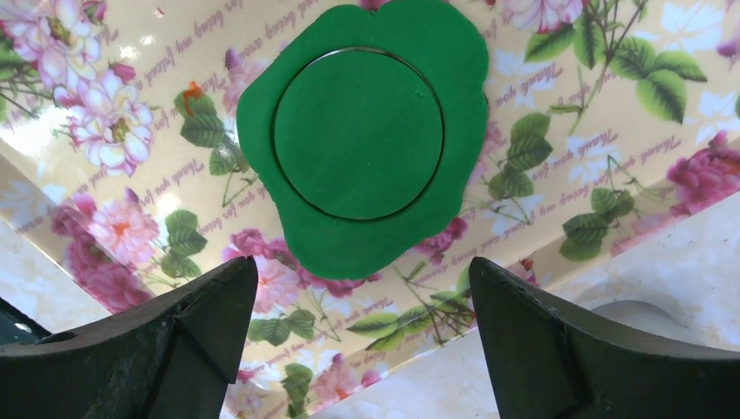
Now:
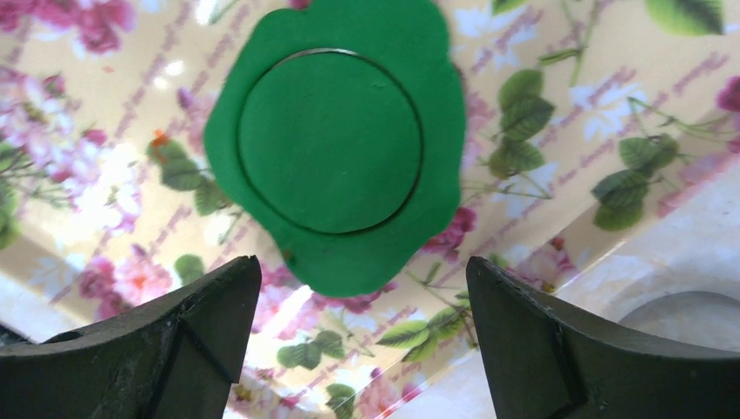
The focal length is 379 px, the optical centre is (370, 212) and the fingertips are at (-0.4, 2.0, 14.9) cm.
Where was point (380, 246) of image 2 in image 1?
[379, 237]
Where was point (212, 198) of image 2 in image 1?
[229, 160]
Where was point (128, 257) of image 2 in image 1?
[117, 201]
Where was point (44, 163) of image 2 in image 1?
[54, 85]
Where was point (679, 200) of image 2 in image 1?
[628, 244]
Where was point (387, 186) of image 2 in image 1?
[399, 182]
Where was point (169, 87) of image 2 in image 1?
[219, 45]
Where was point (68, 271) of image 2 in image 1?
[43, 202]
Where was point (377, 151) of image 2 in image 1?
[399, 149]
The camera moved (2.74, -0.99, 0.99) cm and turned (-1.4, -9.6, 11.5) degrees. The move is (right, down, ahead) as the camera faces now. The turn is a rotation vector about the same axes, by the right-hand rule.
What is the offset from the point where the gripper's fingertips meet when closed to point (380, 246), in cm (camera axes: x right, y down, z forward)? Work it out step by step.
In image 1: (379, 237)
Lens distortion: small
With the camera's turn undone = (379, 237) rotated by (1.4, 9.6, -11.5) degrees = (447, 219)
Parallax in x = 447 - 380 = 67 px
Pixels from centre = 447 - 370 = 77 px
Depth = (focal length × move right - pixels from centre × move ahead) / parallax = (379 × 2.74 - 77 × 0.99) / 67 = (1038.46 - 76.23) / 67 = 962.23 / 67 = 14.4 cm
Right of the camera = (x - centre x) × depth / focal length = (380 - 370) × 14.4 / 379 = 0.4 cm
Down from the camera = (y - centre y) × depth / focal length = (246 - 212) × 14.4 / 379 = 1.3 cm
From the fingertips = (right, down, depth) - fingertips = (0.4, 1.3, 14.4) - (-0.4, 2.0, 14.9) = (0.8, -0.7, -0.5) cm
Would the fingertips close on that exact spot? yes
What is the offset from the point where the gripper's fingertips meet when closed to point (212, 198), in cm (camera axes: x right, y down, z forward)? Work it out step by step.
In image 1: (229, 160)
Lens distortion: small
With the camera's turn undone = (229, 160) rotated by (1.4, 9.6, -11.5) degrees = (289, 175)
Parallax in x = 289 - 212 = 77 px
Pixels from centre = 289 - 370 = -81 px
Depth = (focal length × move right - pixels from centre × move ahead) / parallax = (379 × 2.74 - (-81) × 0.99) / 77 = (1038.46 - (-80.19)) / 77 = 1118.65 / 77 = 14.5 cm
Right of the camera = (x - centre x) × depth / focal length = (212 - 370) × 14.5 / 379 = -6.0 cm
Down from the camera = (y - centre y) × depth / focal length = (198 - 212) × 14.5 / 379 = -0.5 cm
From the fingertips = (right, down, depth) - fingertips = (-6.0, -0.5, 14.5) - (-0.4, 2.0, 14.9) = (-5.6, -2.5, -0.4) cm
Would the fingertips close on that exact spot? no
